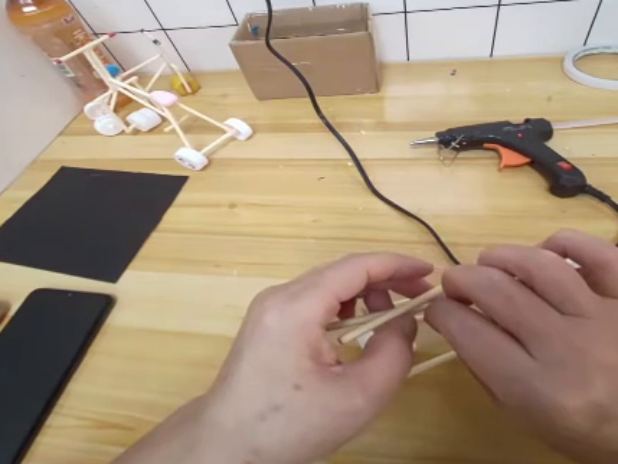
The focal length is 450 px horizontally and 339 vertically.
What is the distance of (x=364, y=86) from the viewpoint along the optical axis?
0.463 m

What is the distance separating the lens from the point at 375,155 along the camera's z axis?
0.412 metres

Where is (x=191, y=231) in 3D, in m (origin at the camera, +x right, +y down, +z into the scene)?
(-0.104, -0.004, 0.413)

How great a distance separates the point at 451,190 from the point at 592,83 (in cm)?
23.5

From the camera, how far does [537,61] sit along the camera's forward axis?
1.511 feet

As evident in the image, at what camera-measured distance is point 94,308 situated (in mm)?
376

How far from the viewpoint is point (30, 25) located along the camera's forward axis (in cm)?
41.2

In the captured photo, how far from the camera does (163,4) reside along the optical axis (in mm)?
451

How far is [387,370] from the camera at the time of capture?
20.3cm

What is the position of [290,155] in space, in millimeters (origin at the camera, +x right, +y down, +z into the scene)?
(-19, -102, 442)

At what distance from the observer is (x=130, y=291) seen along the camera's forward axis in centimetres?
39.1

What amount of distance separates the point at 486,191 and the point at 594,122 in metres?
0.148

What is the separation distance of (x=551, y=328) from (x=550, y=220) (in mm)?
203

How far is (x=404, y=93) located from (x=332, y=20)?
0.134m

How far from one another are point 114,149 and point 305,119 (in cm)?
23.6

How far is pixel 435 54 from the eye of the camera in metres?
0.485

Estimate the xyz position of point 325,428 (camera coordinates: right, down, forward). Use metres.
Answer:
(0.006, 0.089, 0.192)
